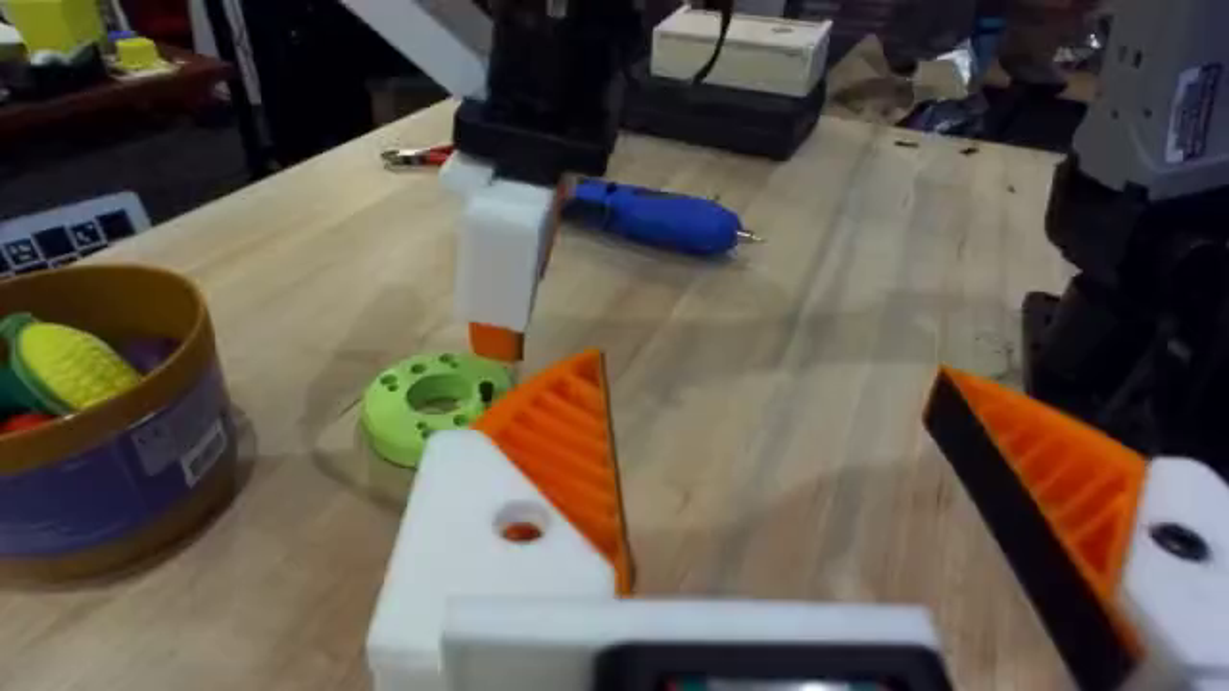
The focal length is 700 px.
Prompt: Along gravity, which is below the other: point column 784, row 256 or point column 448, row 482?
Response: point column 784, row 256

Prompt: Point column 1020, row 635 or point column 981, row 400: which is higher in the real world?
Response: point column 981, row 400

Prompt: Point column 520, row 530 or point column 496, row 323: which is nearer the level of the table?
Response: point column 496, row 323

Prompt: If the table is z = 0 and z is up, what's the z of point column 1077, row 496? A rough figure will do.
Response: 8 inches

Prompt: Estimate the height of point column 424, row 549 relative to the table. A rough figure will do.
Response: 8 inches

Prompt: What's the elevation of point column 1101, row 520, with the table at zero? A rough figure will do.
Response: 7 inches

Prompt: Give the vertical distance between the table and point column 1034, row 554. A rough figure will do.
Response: 7 inches

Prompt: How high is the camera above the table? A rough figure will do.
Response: 11 inches

